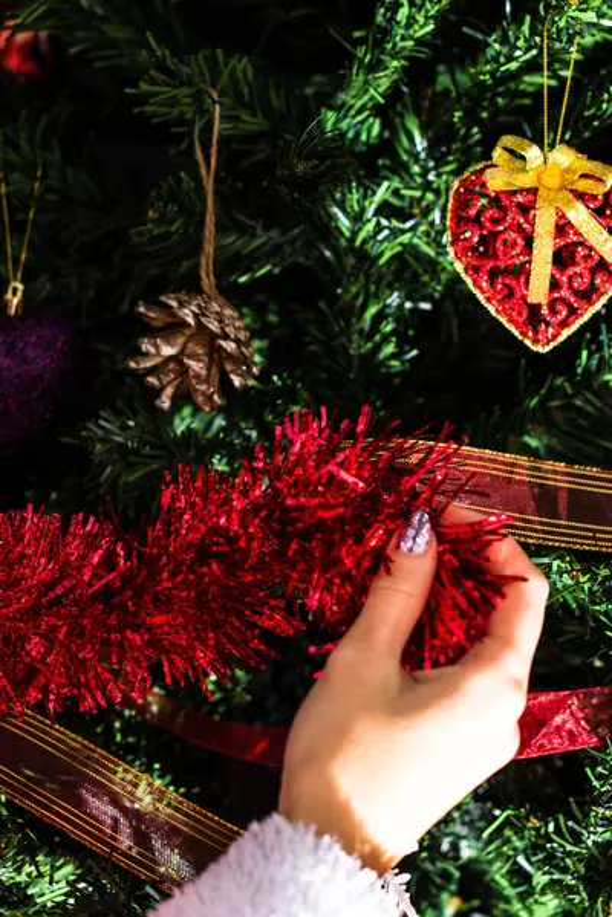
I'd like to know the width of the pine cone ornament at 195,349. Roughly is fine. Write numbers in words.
Two inches.

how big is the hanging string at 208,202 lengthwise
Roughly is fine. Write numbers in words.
Four inches.

